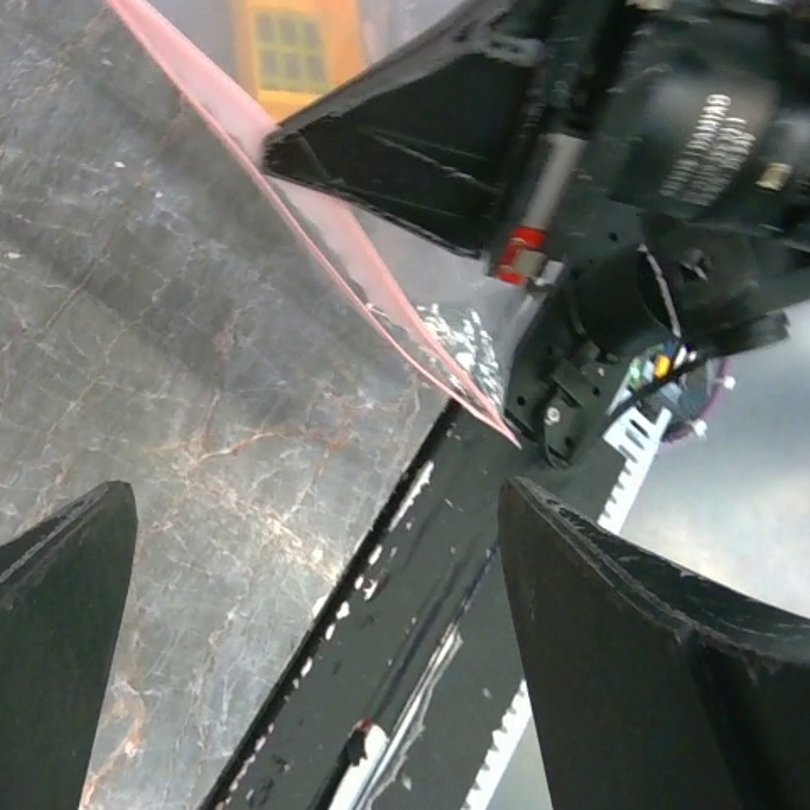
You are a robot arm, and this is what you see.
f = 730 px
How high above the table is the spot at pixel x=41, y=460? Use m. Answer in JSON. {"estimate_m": 0.000}
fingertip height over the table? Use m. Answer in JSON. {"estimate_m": 0.216}
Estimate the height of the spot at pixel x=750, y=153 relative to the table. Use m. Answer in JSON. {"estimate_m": 0.236}
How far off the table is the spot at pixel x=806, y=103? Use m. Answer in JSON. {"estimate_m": 0.247}
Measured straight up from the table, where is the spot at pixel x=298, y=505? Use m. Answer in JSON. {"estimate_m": 0.000}
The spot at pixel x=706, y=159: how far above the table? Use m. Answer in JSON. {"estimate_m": 0.230}
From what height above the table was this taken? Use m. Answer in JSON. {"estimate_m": 0.357}
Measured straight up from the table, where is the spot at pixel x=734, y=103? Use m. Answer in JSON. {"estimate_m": 0.240}
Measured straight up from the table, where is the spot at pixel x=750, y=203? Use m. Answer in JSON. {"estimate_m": 0.227}
